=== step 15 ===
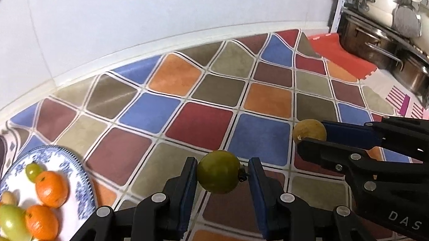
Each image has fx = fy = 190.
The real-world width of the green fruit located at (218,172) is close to twenty-nine millimetres.
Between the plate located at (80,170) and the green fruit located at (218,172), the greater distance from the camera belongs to the plate.
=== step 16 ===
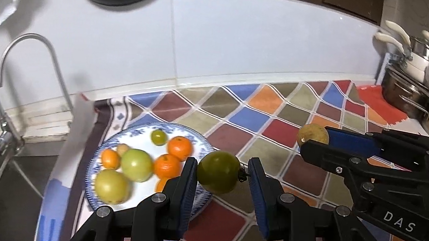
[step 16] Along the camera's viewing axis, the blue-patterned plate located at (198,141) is three hundred sixteen millimetres out.
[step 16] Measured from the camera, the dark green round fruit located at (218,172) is one hundred seven millimetres away.
